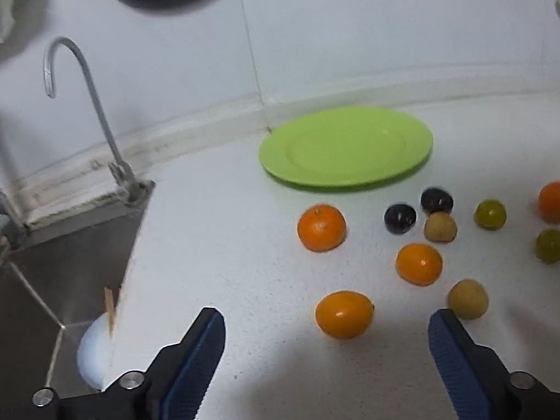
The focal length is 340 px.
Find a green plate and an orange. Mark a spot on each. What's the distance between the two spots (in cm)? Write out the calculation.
Green plate: at (347, 147), depth ~ 42.8 cm
Orange: at (322, 224), depth ~ 27.4 cm
Offset in the image plane ~ 10.4 cm
Depth offset = 42.8 - 27.4 = 15.4 cm
Total distance = sqrt(offset in the image plane**2 + depth offset**2) = sqrt(10.4**2 + 15.4**2) = 18.6 cm
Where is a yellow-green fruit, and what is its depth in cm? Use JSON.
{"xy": [466, 299], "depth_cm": 20.7}
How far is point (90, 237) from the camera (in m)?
0.411
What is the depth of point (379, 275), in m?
0.260
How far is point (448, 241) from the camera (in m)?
0.278
